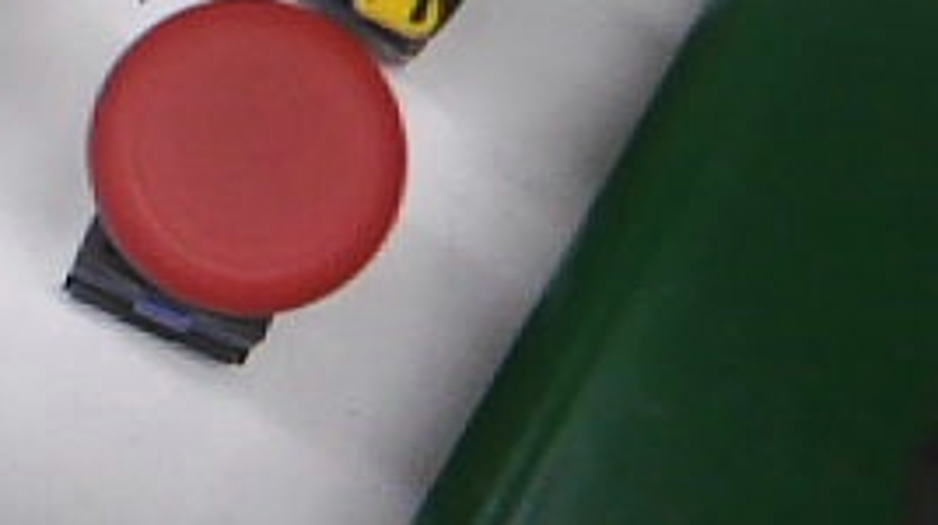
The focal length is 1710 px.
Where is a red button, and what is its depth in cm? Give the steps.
Position in the image: (246, 141)
Opposite edges: (92, 157), (404, 157)
Size in the image = 404 − 92 = 312 px
Actual size ≈ 3.7 cm
Distance = focal length × actual size ÷ size in the image = 1710 × 3.7 ÷ 312 = 20.3 cm
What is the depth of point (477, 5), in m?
0.295
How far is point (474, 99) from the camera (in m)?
0.291
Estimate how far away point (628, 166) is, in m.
0.228
